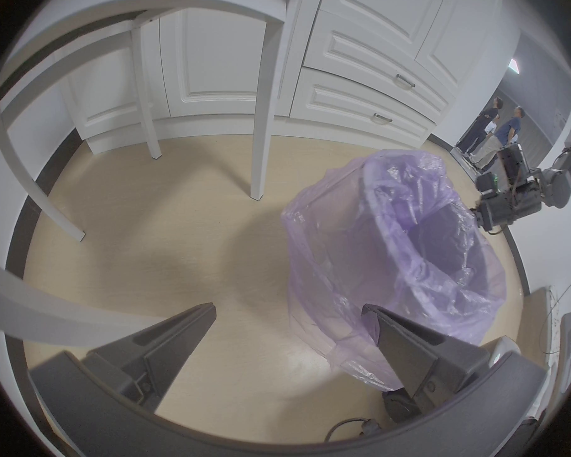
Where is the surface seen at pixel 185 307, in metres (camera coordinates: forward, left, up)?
(0.250, 0.182, -0.143)

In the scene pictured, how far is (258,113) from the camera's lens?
0.722 feet

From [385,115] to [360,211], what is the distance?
2.347 ft

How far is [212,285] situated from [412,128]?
1022 millimetres

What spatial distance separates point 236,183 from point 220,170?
0.072 metres

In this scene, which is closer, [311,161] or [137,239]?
[137,239]

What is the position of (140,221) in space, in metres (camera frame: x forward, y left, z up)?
(0.307, 0.343, 0.015)

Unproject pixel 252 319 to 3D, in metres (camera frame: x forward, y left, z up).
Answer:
(0.264, 0.060, -0.163)

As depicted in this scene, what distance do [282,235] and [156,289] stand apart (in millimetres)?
286

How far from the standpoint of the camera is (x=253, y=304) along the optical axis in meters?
0.279

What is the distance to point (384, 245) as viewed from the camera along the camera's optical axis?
0.104m

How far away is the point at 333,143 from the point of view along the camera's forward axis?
2.068ft

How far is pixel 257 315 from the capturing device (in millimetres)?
270

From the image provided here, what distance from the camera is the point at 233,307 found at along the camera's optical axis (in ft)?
0.885

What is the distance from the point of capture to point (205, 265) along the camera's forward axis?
29.6cm

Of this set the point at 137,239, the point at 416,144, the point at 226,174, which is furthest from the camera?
the point at 416,144

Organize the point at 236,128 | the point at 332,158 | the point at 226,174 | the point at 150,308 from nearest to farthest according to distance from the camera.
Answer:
the point at 150,308 < the point at 226,174 < the point at 236,128 < the point at 332,158

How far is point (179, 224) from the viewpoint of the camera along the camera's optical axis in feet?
1.069

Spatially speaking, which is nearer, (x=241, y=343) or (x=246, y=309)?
(x=241, y=343)

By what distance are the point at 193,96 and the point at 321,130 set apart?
475 millimetres

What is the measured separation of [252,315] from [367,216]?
10.06 inches

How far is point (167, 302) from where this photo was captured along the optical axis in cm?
24.5

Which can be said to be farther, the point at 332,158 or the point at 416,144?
the point at 416,144
